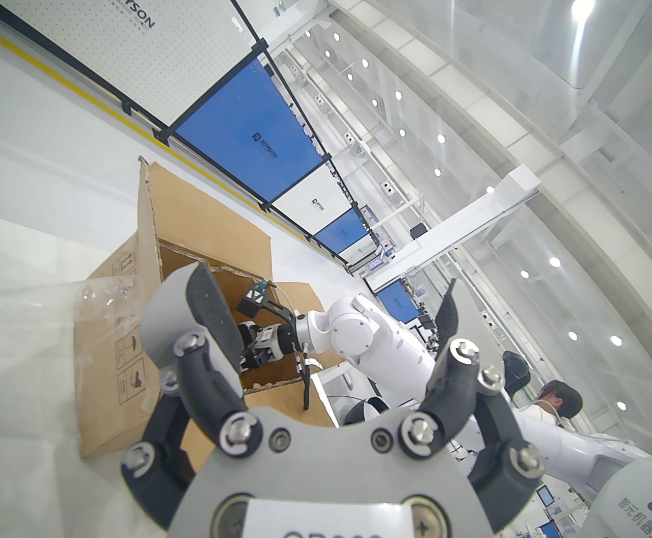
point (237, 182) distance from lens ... 111.8 in
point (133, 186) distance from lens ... 55.7 in
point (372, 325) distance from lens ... 16.2 in
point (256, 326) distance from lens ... 19.9 in
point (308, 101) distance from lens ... 332.1 in
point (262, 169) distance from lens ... 112.4 in
